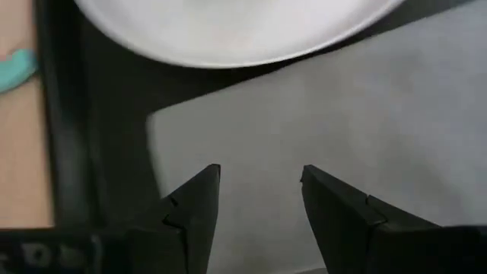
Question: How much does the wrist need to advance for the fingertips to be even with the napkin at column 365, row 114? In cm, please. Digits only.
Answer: 3

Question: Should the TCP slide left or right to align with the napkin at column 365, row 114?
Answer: right

